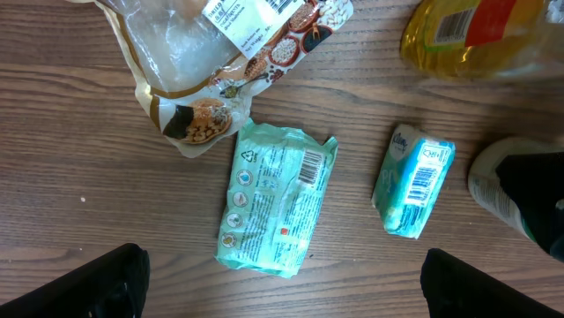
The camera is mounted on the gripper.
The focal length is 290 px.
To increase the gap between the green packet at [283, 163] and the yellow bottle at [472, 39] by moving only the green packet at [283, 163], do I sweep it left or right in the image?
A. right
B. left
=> B.
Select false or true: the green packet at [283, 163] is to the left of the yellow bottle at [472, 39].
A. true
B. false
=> A.
